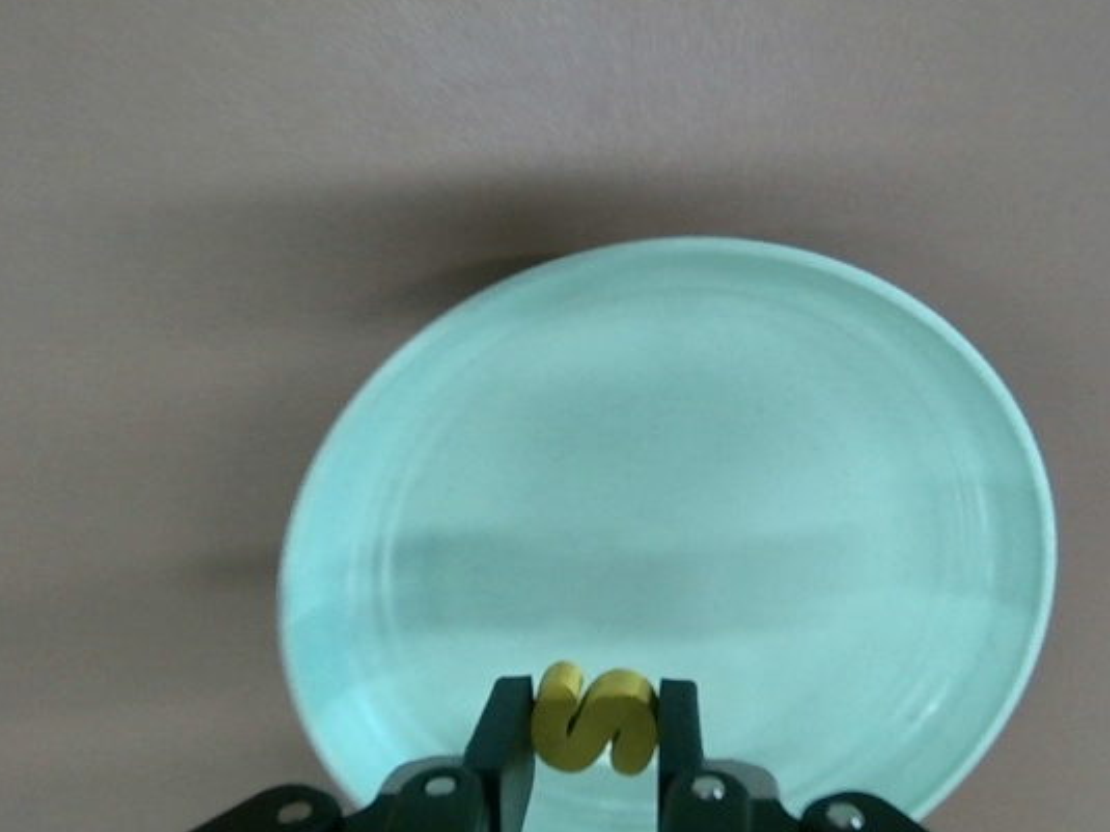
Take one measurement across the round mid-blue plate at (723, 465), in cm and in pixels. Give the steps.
Physical size ≈ 18.8 cm
Opposite edges: (293, 514), (1052, 533)
Apparent size = √((1052 - 293)² + (533 - 514)²) = 759 px
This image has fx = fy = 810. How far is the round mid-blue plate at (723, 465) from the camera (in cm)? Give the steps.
Depth = focal length · physical size / apparent size = 810 · 18.8 / 759 = 20.1 cm
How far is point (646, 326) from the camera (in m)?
0.20
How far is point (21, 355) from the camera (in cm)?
19.3
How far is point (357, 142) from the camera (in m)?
0.18
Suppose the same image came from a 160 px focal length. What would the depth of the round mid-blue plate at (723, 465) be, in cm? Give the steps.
Depth = focal length · physical size / apparent size = 160 · 18.8 / 759 = 4.0 cm
